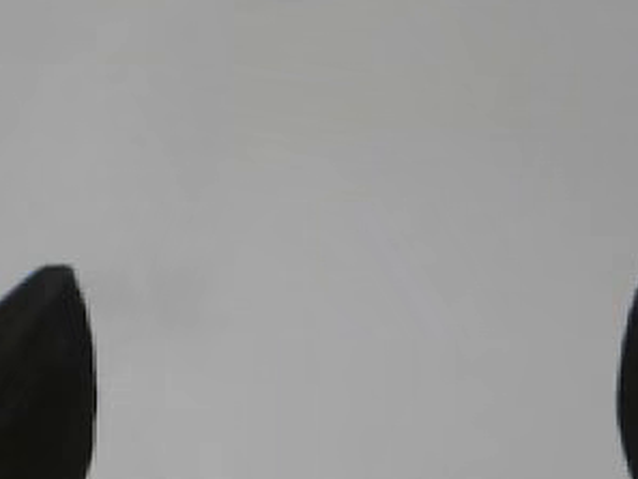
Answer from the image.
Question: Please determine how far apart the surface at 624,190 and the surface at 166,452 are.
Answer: 7.2 inches

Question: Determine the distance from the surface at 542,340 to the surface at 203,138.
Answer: 5.7 inches

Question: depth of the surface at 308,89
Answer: 16.2 inches

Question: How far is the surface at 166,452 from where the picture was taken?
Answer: 13.3 inches

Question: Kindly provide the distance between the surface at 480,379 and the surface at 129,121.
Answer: 6.5 inches

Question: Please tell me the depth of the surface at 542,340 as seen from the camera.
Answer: 13.9 inches

